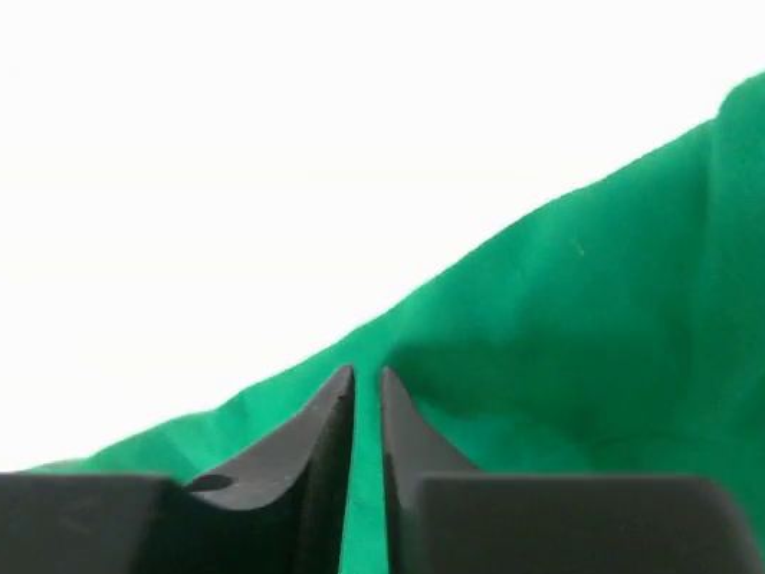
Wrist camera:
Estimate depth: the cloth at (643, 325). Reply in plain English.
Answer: Looking through the camera, the cloth is about 0.123m away.
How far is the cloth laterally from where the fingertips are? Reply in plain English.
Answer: Measured sideways from the fingers, the position of the cloth is 0.062m to the right.
